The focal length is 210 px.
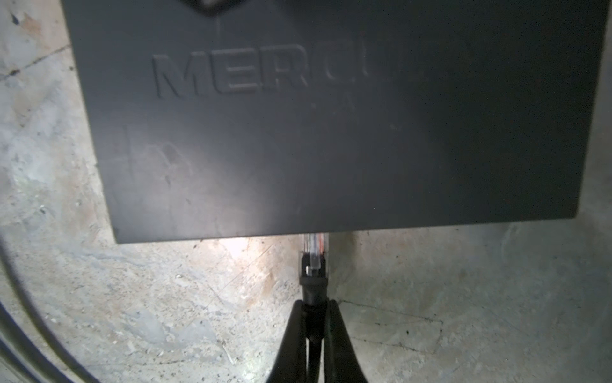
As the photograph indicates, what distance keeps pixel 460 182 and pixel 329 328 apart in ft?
0.210

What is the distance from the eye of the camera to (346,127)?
0.223ft

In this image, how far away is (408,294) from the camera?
10.5 centimetres

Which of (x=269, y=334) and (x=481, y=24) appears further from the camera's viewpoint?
(x=269, y=334)

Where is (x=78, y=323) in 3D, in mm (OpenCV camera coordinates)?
(-121, 65, 111)

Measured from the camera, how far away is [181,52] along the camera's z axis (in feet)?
0.212

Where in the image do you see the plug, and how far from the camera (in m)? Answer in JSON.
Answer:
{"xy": [315, 245], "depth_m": 0.085}

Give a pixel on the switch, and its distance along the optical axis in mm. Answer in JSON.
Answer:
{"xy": [331, 132], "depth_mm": 68}

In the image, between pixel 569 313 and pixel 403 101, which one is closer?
pixel 403 101

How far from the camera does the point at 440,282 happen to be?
0.104 m

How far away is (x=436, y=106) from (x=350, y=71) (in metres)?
0.028

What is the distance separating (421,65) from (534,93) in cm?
3.6

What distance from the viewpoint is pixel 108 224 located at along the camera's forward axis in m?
0.101

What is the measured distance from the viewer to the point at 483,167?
69 mm

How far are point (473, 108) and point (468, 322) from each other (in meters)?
0.099

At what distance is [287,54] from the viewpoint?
0.064m

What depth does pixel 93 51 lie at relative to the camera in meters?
0.065

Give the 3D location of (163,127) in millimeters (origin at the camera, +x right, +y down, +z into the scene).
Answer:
(-48, -18, 69)
